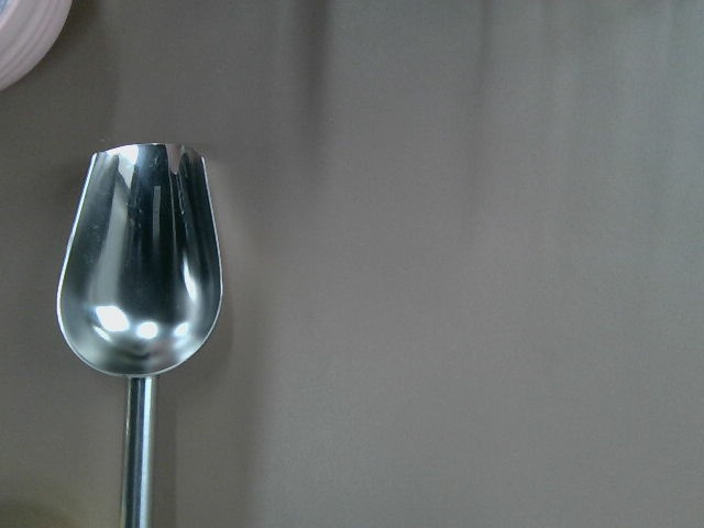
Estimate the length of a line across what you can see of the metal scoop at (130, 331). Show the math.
Actual size ≈ 8.5 cm
Endpoints: (59, 316), (200, 346)
Apparent size = √((200 - 59)² + (346 - 316)²) = 144 px
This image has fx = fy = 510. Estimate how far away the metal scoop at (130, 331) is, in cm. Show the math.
Distance from the camera = focal length × actual size / apparent size = 510 × 8.5 / 144 = 30.1 cm
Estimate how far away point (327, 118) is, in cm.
34.2
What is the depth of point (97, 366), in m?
0.306
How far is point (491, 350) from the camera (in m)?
0.354
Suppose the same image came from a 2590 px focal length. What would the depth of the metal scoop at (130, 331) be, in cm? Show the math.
Distance from the camera = focal length × actual size / apparent size = 2590 × 8.5 / 144 = 152.9 cm
